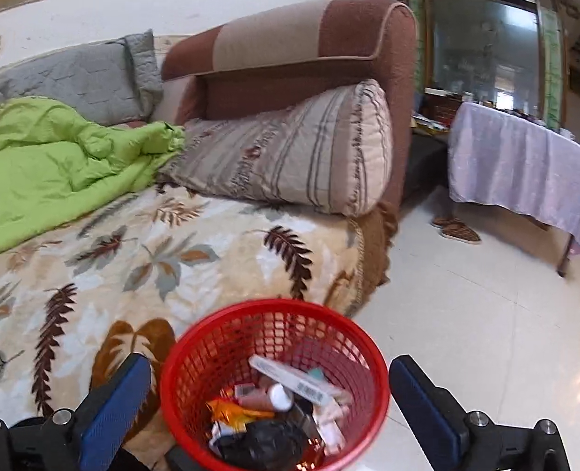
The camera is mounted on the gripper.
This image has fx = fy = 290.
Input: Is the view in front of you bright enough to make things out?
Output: Yes, it's well lit.
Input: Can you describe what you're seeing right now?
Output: I see a red basket holding assorted items between my gripper's fingers, next to a bed with a leaf-print cover, a striped pillow and a bright green cloth, with a pale tiled floor and a cloth-covered table to the right.
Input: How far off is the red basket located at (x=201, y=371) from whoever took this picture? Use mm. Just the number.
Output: 275
